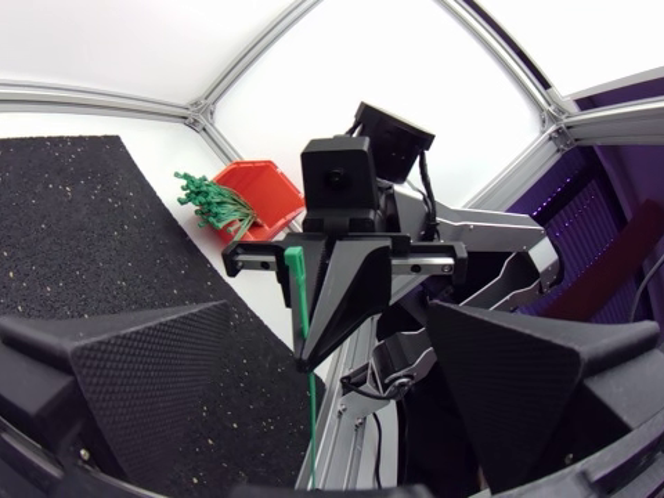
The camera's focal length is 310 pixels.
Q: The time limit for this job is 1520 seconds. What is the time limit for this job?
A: 1520 seconds
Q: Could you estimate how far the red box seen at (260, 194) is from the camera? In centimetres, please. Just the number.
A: 71.1
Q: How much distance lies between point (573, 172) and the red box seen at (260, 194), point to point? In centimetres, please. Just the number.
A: 282.8
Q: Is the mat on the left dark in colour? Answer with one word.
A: Yes
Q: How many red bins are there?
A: One
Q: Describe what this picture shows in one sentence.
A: A robot arm's gripper holds a thin green strip in a white-walled, metal-framed workspace, with a bin of green strips beside a dark speckled mat and another gripper's jaws in the foreground.
